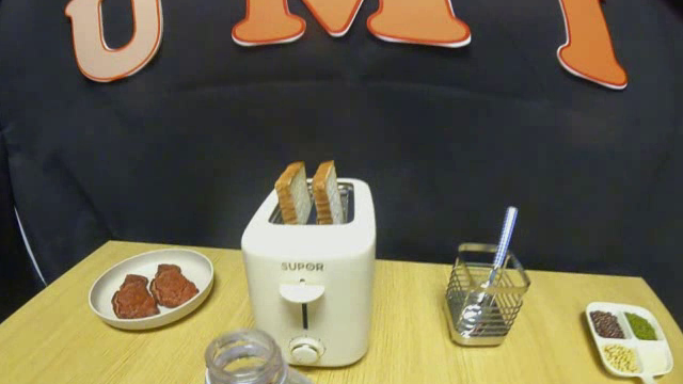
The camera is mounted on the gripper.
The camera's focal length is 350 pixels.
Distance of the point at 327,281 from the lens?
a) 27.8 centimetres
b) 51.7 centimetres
a) 27.8 centimetres
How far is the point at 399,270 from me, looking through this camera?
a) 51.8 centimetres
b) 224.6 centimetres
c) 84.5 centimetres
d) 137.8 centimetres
a) 51.8 centimetres
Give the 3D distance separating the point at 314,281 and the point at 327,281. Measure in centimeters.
1.1 centimetres
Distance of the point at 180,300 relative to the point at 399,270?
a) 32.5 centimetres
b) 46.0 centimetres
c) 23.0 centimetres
a) 32.5 centimetres
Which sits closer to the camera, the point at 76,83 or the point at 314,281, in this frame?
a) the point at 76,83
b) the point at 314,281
b) the point at 314,281
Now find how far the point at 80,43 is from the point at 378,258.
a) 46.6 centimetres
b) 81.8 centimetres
b) 81.8 centimetres
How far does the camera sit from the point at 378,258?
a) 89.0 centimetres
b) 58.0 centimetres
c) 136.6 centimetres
b) 58.0 centimetres
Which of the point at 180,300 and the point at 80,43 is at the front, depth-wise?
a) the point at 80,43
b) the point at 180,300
b) the point at 180,300
